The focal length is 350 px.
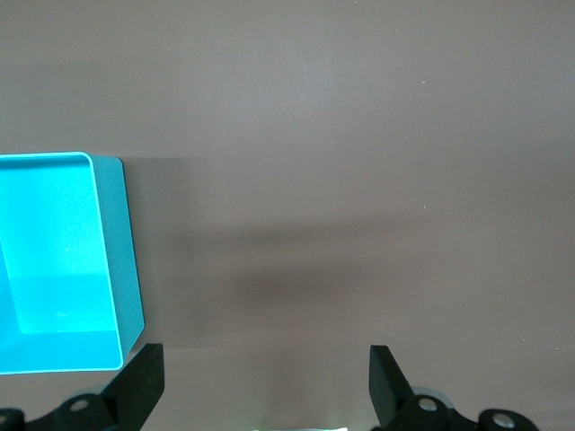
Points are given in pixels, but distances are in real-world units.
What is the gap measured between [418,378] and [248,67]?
1.975 feet

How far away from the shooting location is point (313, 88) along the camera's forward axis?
0.52m

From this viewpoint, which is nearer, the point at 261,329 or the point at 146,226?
the point at 146,226

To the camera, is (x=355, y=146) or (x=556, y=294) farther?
(x=556, y=294)

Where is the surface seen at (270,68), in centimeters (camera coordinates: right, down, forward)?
(-2.9, -22.3, 51.2)

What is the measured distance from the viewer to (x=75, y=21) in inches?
19.61

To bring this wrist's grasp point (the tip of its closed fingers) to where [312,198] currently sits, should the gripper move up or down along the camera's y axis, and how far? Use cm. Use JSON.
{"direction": "up", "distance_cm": 9.5}

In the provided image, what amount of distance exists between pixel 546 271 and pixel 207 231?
57.2cm

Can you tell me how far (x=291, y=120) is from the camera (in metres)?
0.53

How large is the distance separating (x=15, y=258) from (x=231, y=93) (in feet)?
1.48

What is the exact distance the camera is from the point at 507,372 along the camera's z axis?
2.047 ft

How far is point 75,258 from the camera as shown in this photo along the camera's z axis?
57.6 centimetres

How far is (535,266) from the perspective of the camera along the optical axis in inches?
22.81

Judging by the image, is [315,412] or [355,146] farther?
[315,412]

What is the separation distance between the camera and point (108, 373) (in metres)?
0.62

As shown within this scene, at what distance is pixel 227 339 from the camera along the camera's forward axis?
610 mm

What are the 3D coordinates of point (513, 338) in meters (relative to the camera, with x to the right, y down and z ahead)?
(0.394, 0.210, 0.609)

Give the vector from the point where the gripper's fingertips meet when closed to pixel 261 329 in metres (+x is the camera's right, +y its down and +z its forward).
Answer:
(-0.039, 0.131, 0.442)

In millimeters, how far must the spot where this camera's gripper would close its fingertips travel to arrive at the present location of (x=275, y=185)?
403

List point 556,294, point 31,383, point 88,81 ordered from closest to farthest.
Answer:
point 88,81
point 556,294
point 31,383

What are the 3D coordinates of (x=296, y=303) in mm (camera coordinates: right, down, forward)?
(10, 144, 595)

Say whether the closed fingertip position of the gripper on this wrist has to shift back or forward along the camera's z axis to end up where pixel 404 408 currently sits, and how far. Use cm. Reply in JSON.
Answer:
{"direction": "back", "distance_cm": 5.9}

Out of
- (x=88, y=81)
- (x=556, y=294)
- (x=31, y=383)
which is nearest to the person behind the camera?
(x=88, y=81)

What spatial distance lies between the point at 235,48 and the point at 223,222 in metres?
0.26

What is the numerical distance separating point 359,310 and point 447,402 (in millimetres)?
255

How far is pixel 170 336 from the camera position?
0.61 metres

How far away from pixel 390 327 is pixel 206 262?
336 millimetres
